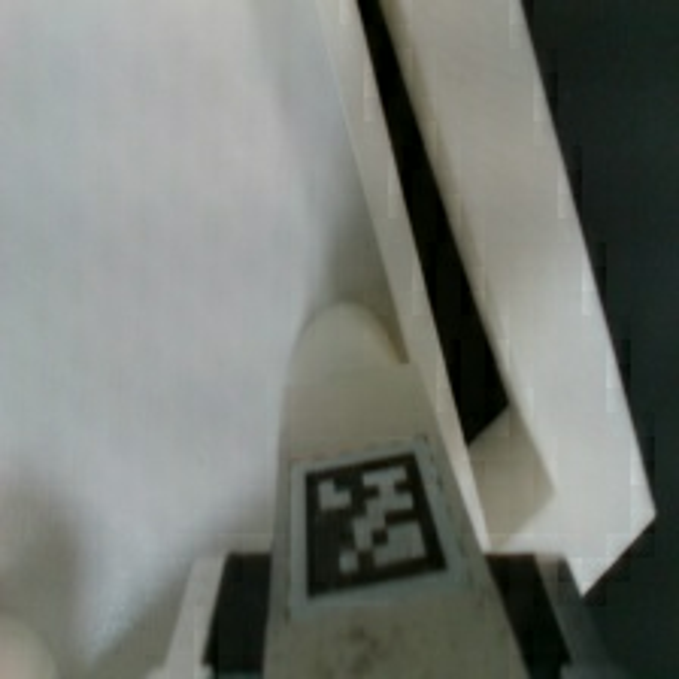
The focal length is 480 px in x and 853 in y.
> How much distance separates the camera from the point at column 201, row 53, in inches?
4.5 in.
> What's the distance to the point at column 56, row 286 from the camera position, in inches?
4.9 in.
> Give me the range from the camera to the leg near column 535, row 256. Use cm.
10.8 cm.
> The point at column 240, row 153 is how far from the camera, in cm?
12.1 cm.
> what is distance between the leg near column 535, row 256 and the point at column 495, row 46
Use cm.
2.8 cm.
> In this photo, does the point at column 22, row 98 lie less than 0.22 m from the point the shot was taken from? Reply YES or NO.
YES.
